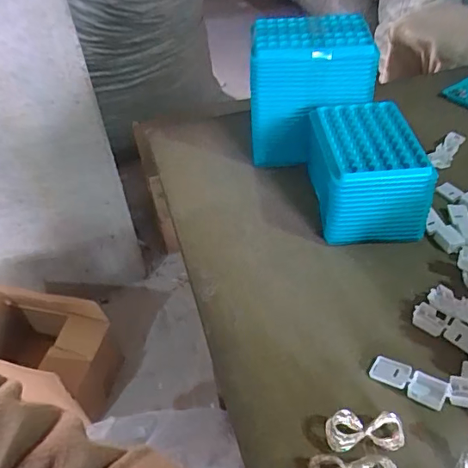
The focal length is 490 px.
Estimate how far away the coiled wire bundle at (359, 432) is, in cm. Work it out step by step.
Edges: (325, 432), (403, 429)
Actual size: about 5.4 cm
Size in pixels = sqrt((403 - 325)^2 + (432 - 429)^2) = 78 px
Depth = focal length * actual size / size in pixels = 490 * 5.4 / 78 = 33.9 cm
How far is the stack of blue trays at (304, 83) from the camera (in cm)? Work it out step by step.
Edges: (304, 17), (304, 162)
Actual size: about 16.7 cm
Size in pixels = 162 - 17 = 145 px
Depth = focal length * actual size / size in pixels = 490 * 16.7 / 145 = 56.4 cm
